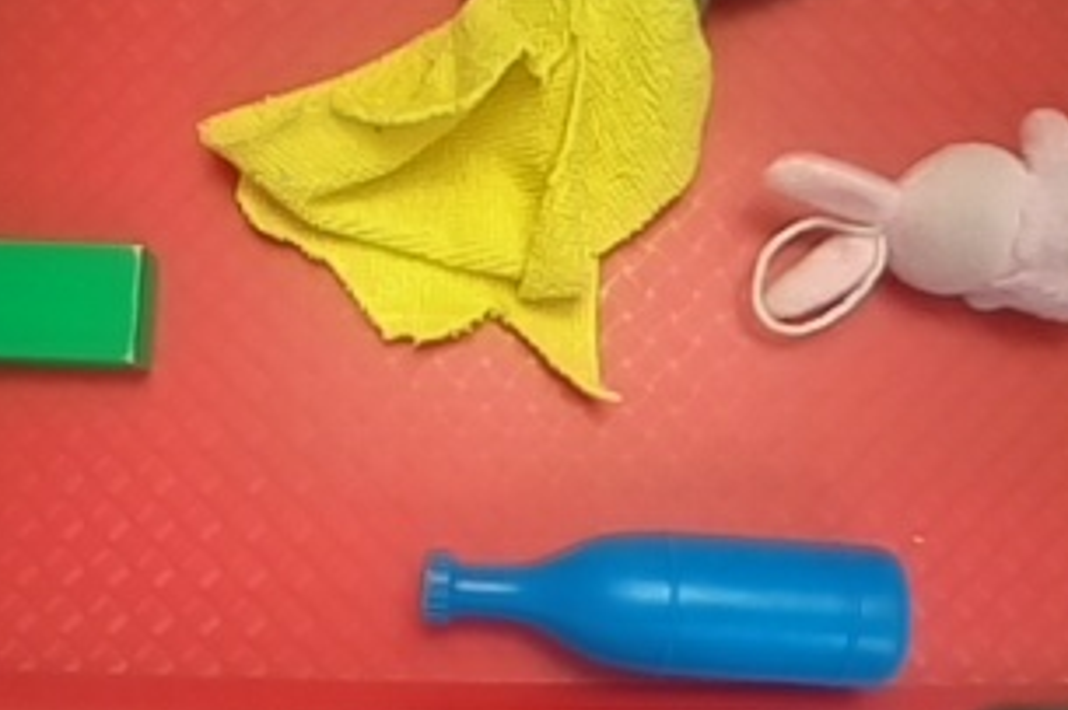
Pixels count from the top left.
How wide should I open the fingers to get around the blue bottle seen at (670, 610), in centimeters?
Approx. 3.2 centimeters
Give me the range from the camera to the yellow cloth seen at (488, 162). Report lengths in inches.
Approx. 10.6 inches
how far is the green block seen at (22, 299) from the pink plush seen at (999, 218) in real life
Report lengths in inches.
Approx. 8.9 inches
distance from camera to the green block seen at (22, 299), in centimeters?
Approx. 27.1 centimeters
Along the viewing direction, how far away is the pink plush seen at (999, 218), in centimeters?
Approx. 25.8 centimeters
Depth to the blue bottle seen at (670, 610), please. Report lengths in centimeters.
Approx. 25.8 centimeters
